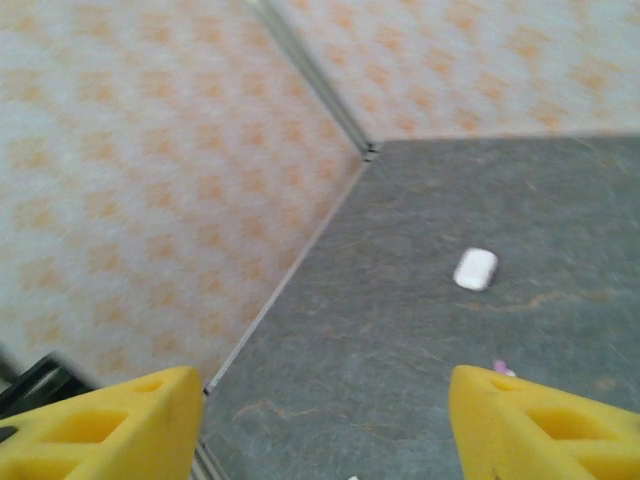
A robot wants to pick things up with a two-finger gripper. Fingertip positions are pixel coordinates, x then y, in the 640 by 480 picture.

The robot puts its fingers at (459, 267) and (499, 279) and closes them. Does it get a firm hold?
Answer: Yes

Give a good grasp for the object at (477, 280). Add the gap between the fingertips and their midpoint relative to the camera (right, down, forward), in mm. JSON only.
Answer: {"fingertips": [[451, 292], [502, 250]], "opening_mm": 90, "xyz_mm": [212, 49, 541]}

